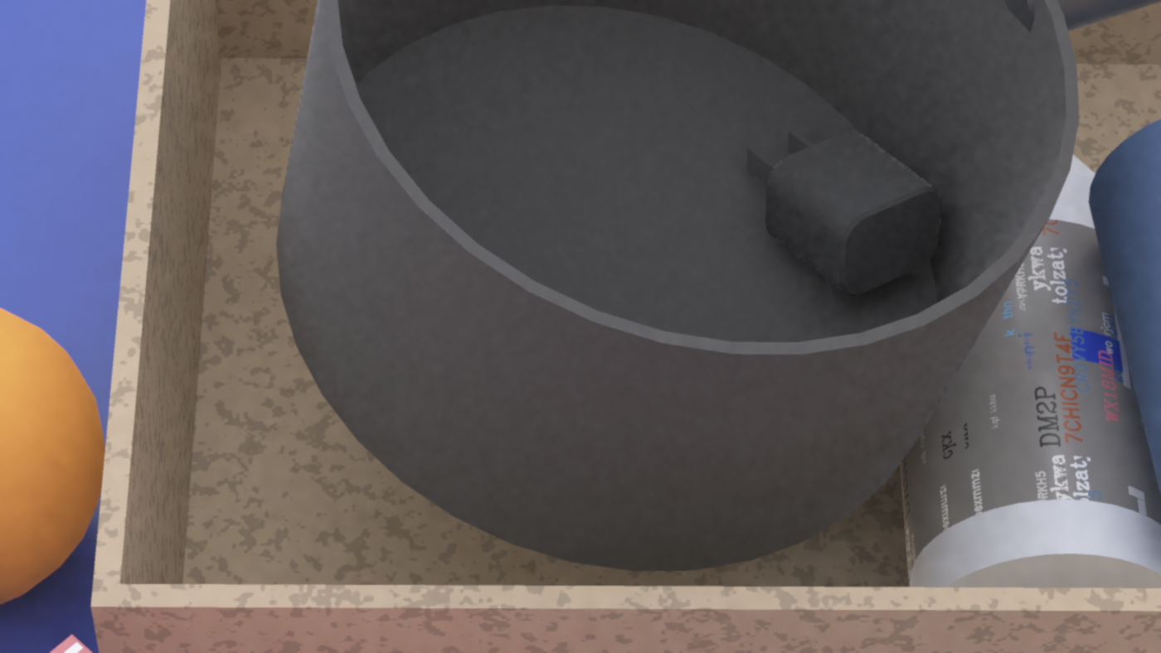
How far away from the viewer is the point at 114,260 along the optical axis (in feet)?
3.067

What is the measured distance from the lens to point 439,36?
0.865m

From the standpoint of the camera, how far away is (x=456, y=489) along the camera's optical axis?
2.572 feet

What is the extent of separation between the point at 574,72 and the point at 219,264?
0.123m

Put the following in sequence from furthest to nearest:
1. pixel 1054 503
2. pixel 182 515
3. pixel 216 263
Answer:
pixel 216 263
pixel 182 515
pixel 1054 503

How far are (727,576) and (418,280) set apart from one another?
0.170 m

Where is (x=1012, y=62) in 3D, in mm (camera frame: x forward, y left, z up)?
(807, -100, 61)

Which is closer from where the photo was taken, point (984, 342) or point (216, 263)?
point (984, 342)

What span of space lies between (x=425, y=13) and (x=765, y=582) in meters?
0.165

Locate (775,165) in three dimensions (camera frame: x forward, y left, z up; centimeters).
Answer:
(83.8, -4.7, 3.9)

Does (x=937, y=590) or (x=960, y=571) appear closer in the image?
(x=937, y=590)

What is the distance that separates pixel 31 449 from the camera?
2.704 ft

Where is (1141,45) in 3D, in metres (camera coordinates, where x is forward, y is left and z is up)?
(0.973, -0.157, 0.078)

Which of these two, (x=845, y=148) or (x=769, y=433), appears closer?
(x=769, y=433)

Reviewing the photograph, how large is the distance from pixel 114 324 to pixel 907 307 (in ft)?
0.709

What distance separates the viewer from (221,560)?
875 mm

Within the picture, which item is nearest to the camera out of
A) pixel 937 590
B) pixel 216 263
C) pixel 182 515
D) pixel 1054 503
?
pixel 937 590

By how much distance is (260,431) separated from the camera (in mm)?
899

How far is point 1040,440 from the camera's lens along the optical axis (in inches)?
32.32

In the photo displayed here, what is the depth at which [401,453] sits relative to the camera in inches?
31.00

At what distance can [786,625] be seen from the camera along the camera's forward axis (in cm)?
73.6

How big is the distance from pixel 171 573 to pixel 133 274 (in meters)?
0.093

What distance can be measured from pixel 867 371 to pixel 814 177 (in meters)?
0.103
